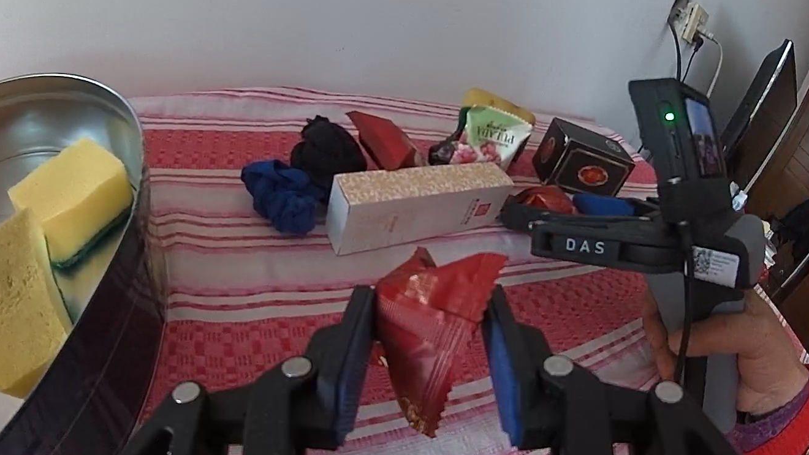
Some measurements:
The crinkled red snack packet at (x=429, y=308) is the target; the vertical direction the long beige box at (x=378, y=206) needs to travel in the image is down.
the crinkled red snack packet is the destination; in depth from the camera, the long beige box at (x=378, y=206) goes closer
